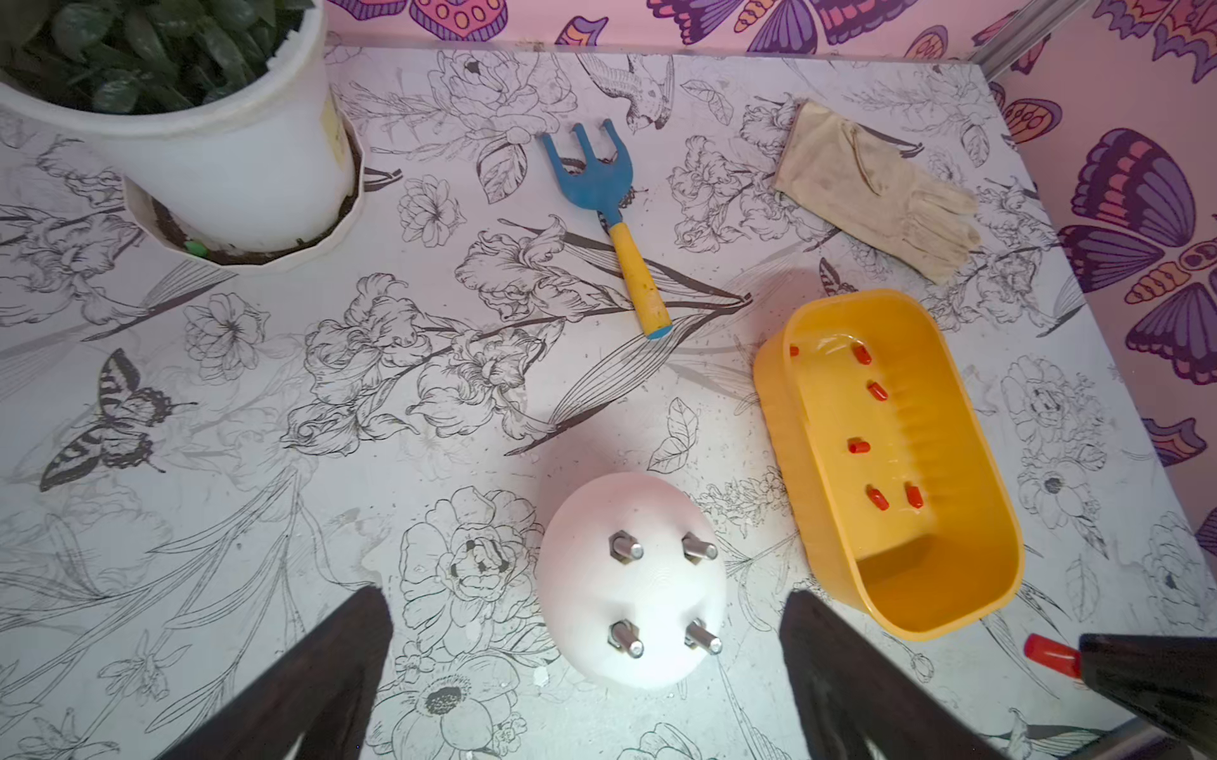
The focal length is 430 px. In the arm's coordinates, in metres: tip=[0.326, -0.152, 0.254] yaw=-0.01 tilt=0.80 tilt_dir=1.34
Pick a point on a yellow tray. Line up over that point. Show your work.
Yellow tray: pixel (927, 565)
Going straight down, the gripper lands at: (518, 545)
Offset right in the image ~ 0.357 m
Offset up in the image ~ -0.023 m
Image right, in the arm's axes = (cos(yaw), sin(yaw)) = (cos(-0.01), sin(-0.01)) = (1.000, -0.010)
Image up, in the arm's axes = (-sin(yaw), cos(yaw)) = (0.010, 1.000)
Move = offset right * image right + offset up * image up = 0.357 * (1.000, -0.010) + (-0.023) * (0.010, 1.000) = (0.357, -0.027) m
Goal = tip + move = (0.326, -0.152) + (0.357, -0.027) = (0.683, -0.179) m
Distance to move = sqrt(0.357**2 + (-0.027)**2) = 0.358 m
Lined up already (within 0.02 m)? 0.358 >= 0.02, so no
